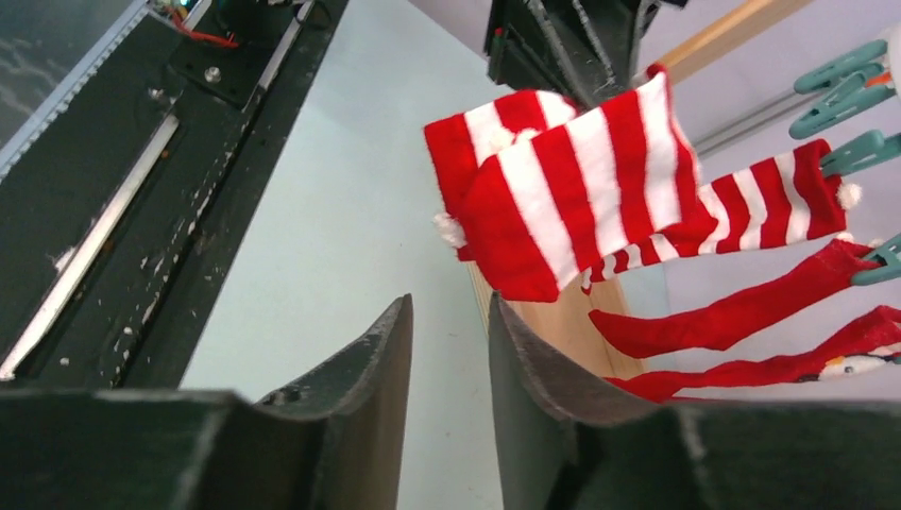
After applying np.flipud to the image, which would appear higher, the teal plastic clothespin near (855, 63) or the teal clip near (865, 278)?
The teal clip.

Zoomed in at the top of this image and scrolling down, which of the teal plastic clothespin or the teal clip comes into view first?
The teal plastic clothespin.

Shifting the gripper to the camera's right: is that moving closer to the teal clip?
Yes.

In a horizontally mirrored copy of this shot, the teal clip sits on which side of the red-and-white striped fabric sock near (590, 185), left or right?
Left.

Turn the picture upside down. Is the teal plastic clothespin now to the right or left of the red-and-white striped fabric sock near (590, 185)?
Left.

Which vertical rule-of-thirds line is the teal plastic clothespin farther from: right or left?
Left.

